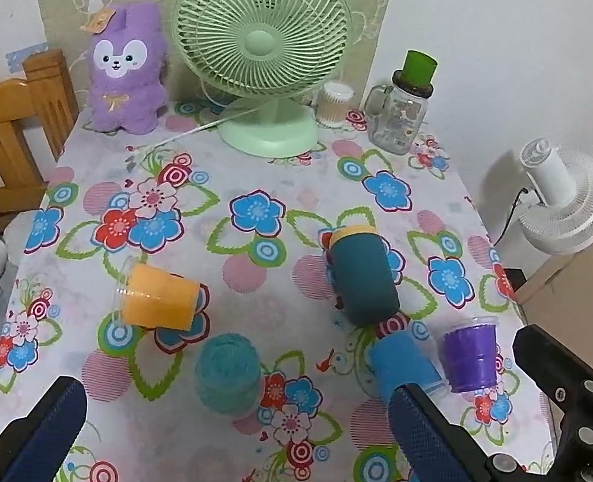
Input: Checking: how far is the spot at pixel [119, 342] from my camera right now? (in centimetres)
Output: I'd say 35.1 centimetres.
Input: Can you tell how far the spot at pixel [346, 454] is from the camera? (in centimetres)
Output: Its depth is about 32.7 centimetres.
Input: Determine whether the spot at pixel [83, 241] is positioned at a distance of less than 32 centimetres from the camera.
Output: no
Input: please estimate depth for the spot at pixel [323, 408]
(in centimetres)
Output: Roughly 35.4 centimetres.
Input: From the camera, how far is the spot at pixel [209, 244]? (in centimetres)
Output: 45.2 centimetres or so.
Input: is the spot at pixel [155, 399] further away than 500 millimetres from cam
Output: no
